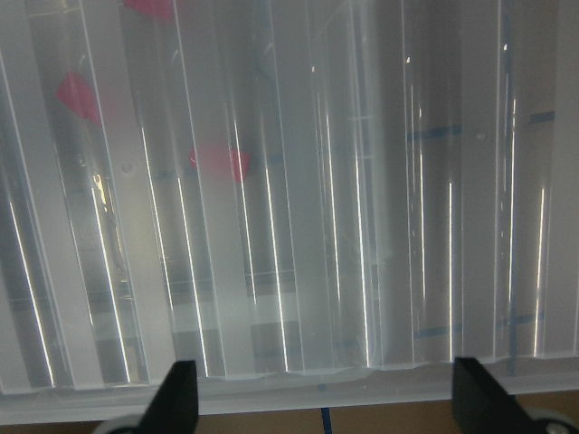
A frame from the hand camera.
The point at (463, 299): more than 1 metre from the lens or not? (yes/no) No
Given the point at (529, 304) and the point at (460, 14), return the one closer to the camera. The point at (460, 14)
Straight-line distance, the point at (529, 304) to the point at (536, 73)? Give it in m. 0.27 metres
From the camera, how far is the point at (536, 73)? Give it in m. 0.45 metres
